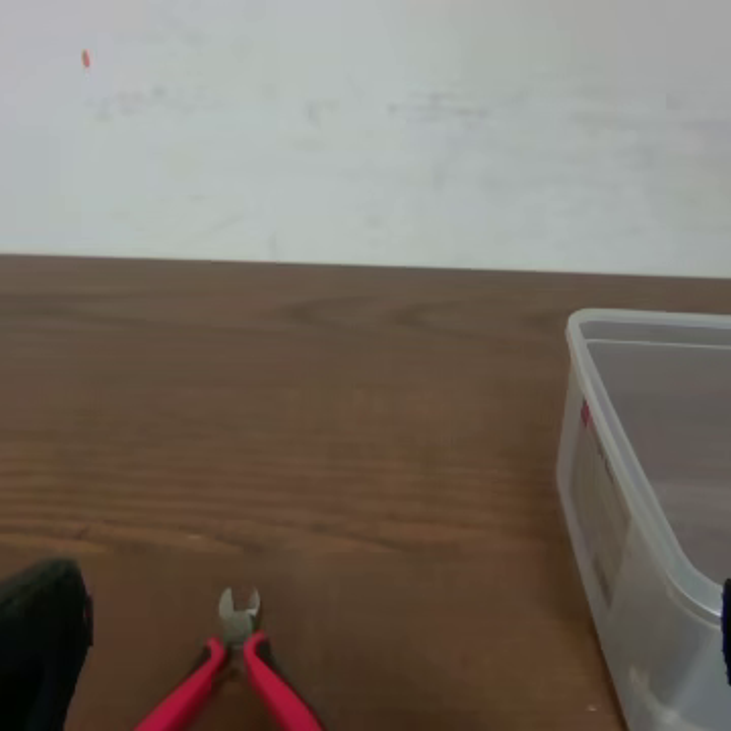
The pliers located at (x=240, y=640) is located 0.21 m from the end effector's fingertips.
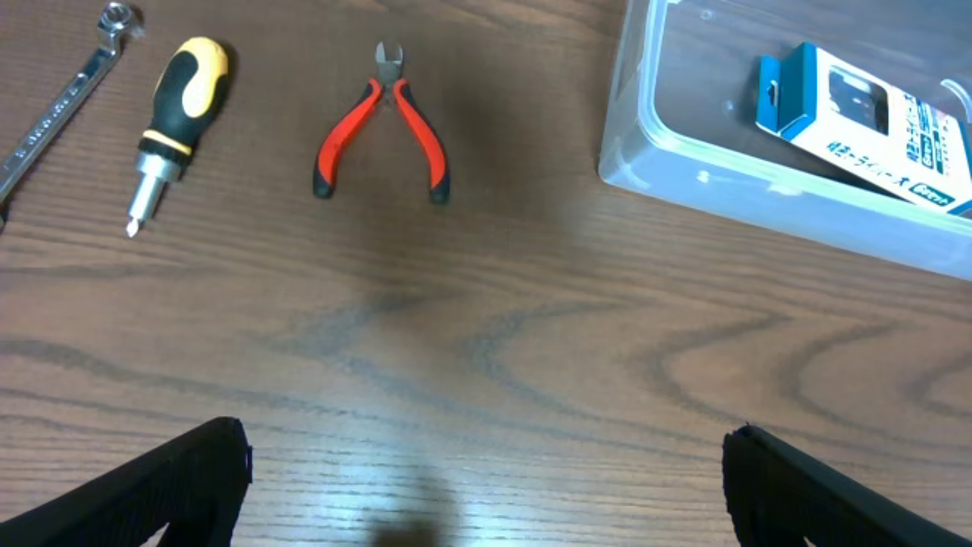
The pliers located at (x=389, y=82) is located 0.28 m from the end effector's fingertips.
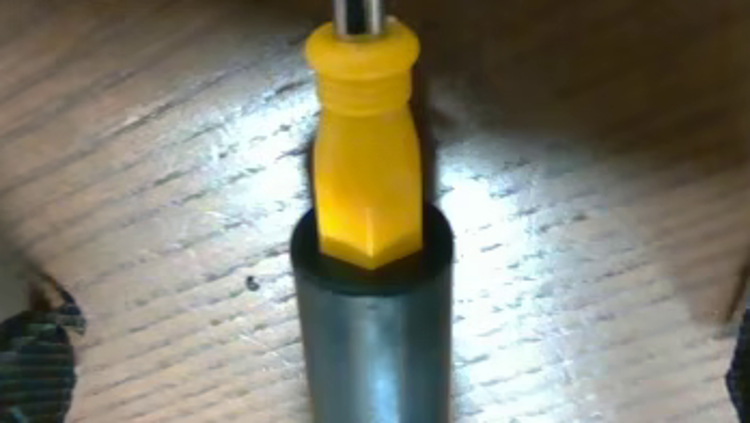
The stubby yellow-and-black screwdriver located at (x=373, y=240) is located 0.03 m from the end effector's fingertips.
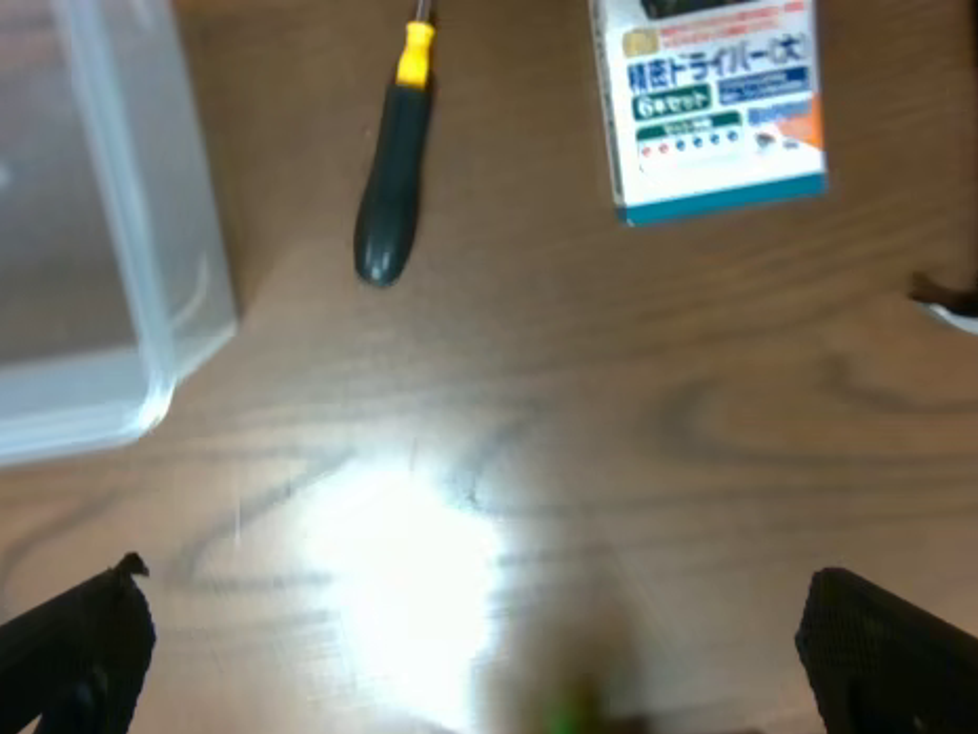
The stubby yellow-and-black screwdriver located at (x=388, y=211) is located 0.20 m from the end effector's fingertips.
